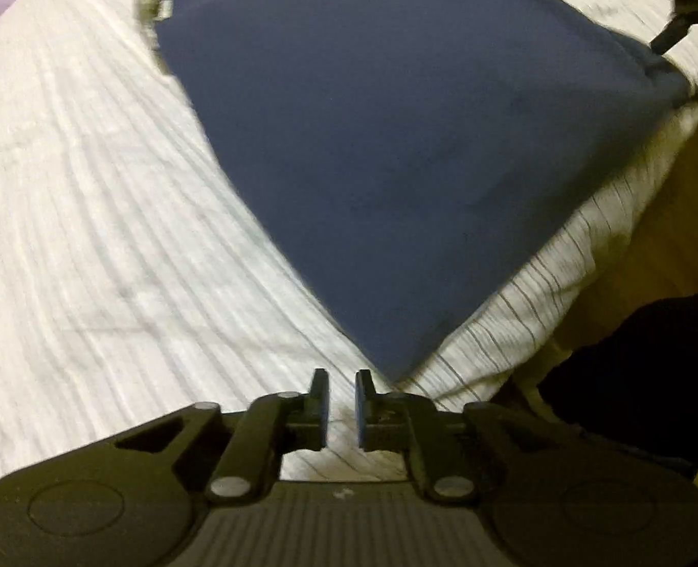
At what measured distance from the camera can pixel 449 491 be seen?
0.198 feet

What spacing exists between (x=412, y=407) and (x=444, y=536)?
0.152 feet

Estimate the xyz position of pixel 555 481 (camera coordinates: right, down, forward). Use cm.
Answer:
(4.0, 3.7, 5.8)

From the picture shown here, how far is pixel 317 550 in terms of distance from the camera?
0.048 meters

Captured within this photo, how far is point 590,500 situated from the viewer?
0.050 m

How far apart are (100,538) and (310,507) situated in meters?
0.038

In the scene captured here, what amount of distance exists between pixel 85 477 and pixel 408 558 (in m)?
0.063

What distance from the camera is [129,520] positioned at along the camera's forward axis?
0.047 m

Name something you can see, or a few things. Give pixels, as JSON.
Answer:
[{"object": "white ribbed bedcover", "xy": [69, 215]}]

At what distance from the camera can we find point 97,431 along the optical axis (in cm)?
20.4

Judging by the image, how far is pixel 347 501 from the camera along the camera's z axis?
60 mm

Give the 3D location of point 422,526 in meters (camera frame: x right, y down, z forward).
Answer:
(0.012, 0.040, 0.053)

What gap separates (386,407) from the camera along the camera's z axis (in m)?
0.101

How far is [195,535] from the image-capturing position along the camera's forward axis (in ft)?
0.160

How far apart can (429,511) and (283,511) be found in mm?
26
